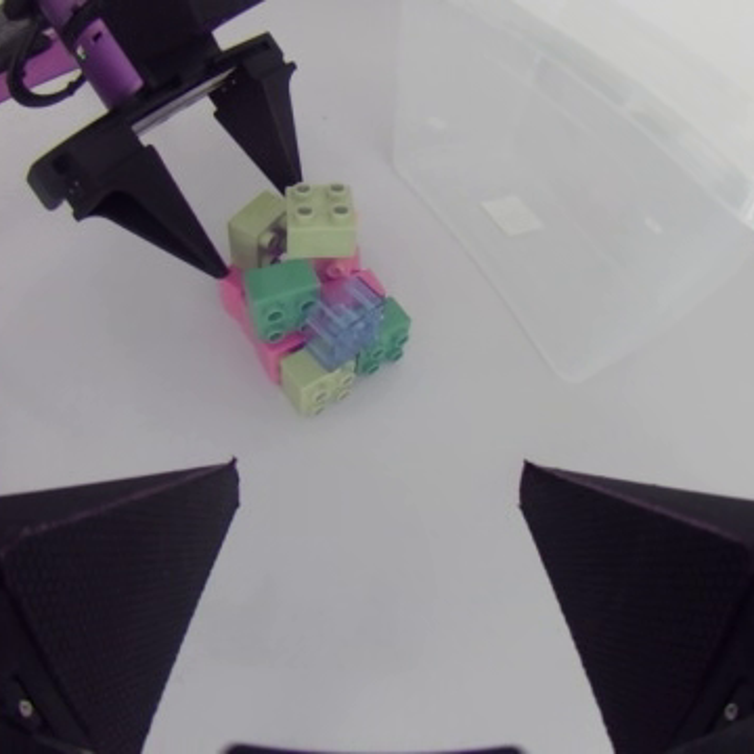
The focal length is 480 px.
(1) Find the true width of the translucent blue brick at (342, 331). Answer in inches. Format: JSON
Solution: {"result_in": 1.6}
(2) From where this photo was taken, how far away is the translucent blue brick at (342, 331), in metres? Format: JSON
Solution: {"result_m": 0.209}
